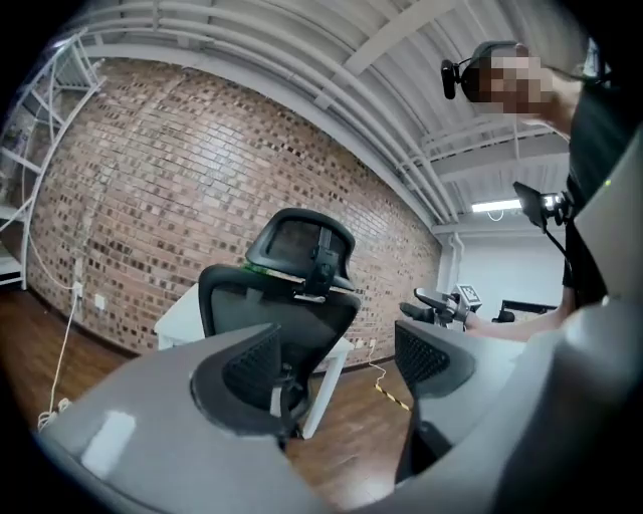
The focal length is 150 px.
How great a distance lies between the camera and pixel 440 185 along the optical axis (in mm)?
2188

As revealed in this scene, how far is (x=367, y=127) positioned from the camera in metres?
1.752

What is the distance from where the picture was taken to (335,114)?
5.548 feet

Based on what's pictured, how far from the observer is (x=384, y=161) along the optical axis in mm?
2233

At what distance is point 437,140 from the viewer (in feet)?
5.466

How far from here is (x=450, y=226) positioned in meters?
2.976

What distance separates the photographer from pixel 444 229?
307.6 centimetres
